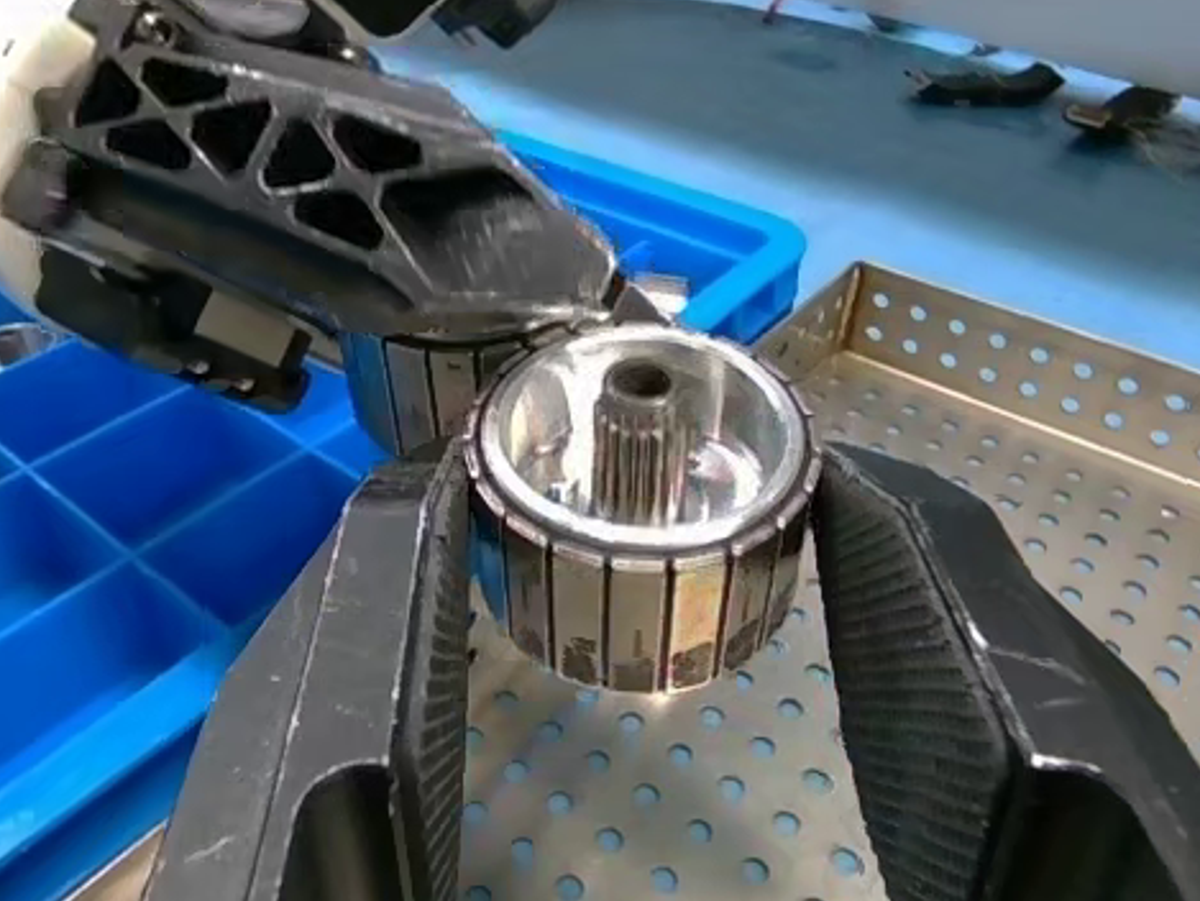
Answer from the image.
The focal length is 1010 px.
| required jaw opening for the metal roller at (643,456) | 2.9 cm |
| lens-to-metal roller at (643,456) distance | 9.1 cm |
